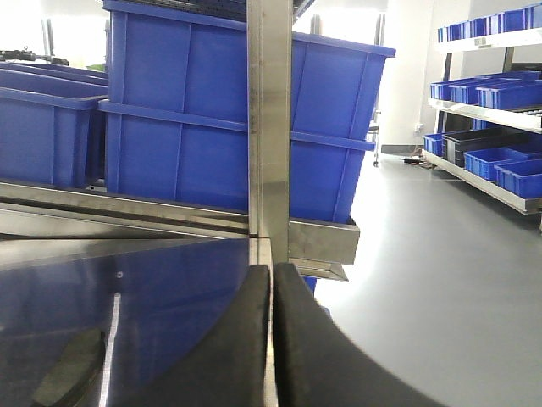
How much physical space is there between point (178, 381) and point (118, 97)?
2.266 feet

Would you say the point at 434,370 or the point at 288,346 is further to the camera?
the point at 434,370

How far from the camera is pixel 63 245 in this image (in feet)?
2.11

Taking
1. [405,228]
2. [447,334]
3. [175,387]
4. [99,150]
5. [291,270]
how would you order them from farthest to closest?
[405,228] > [447,334] > [99,150] > [291,270] > [175,387]

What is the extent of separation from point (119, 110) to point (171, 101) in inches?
3.29

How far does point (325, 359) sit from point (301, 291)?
31mm

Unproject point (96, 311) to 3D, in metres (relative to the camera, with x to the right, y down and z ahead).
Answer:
(-0.193, 0.131, 0.459)

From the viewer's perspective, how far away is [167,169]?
28.47 inches

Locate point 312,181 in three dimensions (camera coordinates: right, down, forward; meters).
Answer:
(0.069, -0.018, 0.746)

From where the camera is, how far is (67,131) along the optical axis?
26.66 inches

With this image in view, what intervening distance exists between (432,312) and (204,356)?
1.94 m

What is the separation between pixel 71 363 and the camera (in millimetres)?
360

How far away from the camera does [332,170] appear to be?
0.74 meters

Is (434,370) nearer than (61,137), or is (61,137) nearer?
(61,137)

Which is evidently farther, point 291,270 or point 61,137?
point 61,137

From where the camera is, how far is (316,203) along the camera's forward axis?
2.487 feet

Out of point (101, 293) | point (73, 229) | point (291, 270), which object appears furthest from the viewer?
point (73, 229)

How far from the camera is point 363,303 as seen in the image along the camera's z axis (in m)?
1.87

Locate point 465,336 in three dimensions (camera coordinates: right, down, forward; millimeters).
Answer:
(753, 571, 1665)

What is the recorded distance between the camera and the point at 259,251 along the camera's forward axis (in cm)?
62.7

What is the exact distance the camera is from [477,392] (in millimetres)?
1394

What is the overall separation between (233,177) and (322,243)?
19.4 cm

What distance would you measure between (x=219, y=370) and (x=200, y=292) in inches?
17.65
